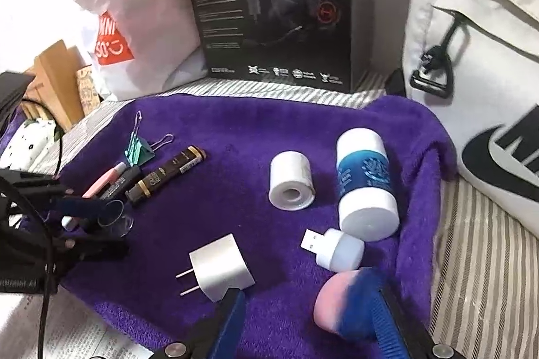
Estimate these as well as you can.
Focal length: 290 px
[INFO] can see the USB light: Yes.
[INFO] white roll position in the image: <290, 180>
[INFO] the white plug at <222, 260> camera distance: 15 cm.
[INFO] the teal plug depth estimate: Not visible.
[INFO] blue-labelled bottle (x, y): <366, 184>
